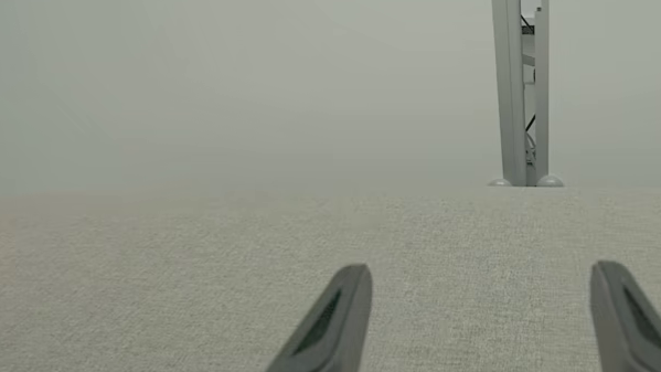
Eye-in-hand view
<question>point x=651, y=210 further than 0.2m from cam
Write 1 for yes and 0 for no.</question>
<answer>1</answer>
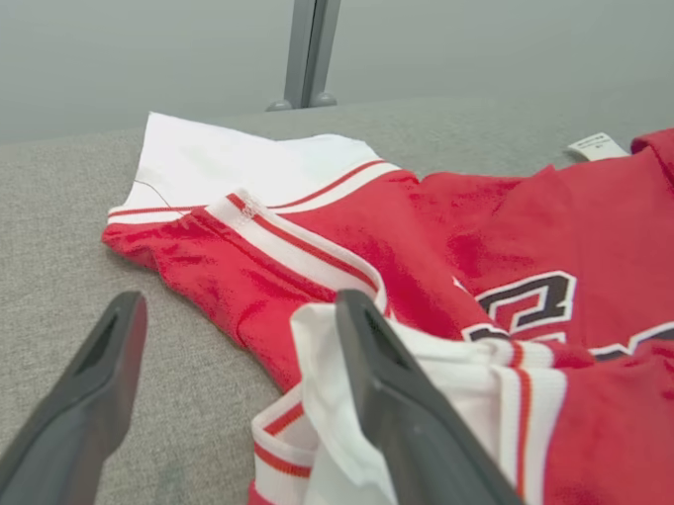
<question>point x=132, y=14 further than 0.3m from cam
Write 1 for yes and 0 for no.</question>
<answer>1</answer>
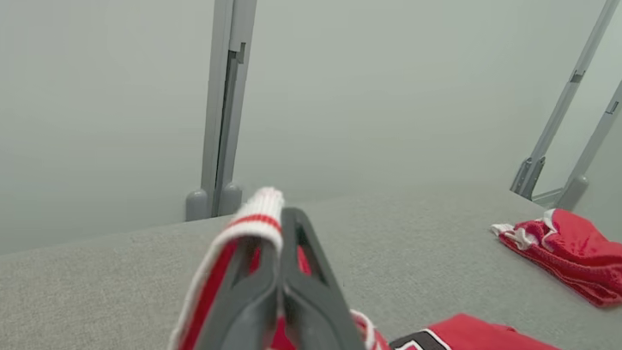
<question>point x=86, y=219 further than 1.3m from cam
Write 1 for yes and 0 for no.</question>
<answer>0</answer>
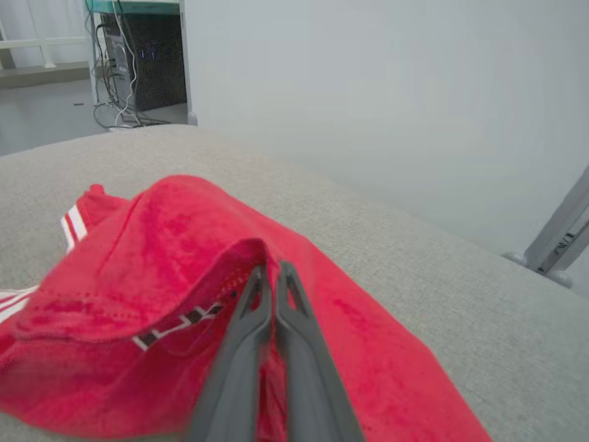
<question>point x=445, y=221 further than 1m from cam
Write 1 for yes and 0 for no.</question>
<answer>0</answer>
